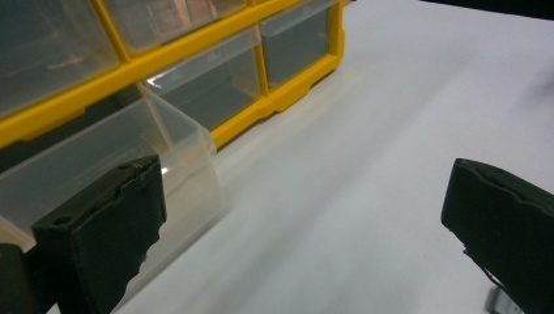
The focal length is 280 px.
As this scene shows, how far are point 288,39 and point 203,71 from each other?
0.376 feet

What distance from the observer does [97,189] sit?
0.224ft

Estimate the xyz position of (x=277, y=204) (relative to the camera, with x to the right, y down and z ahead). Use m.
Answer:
(0.000, 0.041, 0.247)

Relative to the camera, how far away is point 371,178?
0.257m

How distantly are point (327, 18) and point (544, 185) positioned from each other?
268mm

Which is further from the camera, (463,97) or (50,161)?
(463,97)

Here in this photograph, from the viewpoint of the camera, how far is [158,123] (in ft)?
0.718

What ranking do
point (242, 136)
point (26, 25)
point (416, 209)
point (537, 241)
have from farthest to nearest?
point (242, 136) → point (416, 209) → point (26, 25) → point (537, 241)

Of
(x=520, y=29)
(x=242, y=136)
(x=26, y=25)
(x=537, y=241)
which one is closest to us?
(x=537, y=241)

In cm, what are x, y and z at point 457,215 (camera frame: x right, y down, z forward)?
(5.3, 1.7, 8.2)

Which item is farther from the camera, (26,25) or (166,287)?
(166,287)

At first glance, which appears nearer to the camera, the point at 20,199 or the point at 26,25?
the point at 26,25

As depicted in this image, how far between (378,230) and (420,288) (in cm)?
4.7

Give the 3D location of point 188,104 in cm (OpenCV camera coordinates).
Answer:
(-7.8, -4.7, 25.0)

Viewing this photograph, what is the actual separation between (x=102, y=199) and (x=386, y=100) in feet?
1.075

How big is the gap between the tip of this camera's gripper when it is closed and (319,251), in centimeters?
12.1

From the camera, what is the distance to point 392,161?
26.9 centimetres

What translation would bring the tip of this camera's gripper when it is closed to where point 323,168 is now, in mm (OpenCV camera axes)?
(35, 3, 158)

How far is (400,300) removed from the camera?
186 millimetres

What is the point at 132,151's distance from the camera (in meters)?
0.224

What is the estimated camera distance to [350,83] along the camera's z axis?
366mm

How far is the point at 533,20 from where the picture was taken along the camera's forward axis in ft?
1.416

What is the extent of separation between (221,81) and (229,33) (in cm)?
4.5

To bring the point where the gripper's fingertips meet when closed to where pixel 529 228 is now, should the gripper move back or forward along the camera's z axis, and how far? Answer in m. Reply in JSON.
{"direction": "back", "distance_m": 0.050}

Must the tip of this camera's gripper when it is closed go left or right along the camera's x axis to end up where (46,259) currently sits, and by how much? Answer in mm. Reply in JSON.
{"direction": "left", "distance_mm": 55}

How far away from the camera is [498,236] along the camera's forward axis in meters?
0.071

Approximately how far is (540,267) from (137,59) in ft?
0.754
